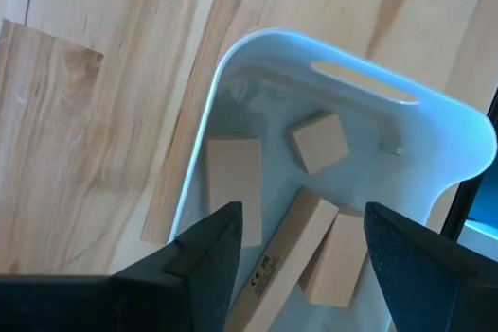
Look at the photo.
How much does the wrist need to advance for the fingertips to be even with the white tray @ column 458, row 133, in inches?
About 2.1 in
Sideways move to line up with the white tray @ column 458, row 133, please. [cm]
7.9 cm right
